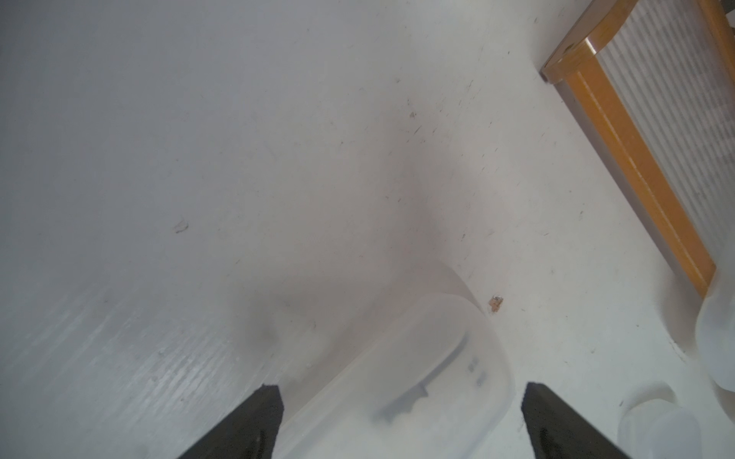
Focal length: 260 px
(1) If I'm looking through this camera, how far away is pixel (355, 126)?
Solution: 13.3 centimetres.
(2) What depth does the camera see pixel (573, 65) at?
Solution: 15.2 centimetres.
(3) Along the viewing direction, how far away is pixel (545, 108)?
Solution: 17.6 centimetres.
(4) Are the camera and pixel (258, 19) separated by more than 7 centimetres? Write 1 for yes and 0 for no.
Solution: 1
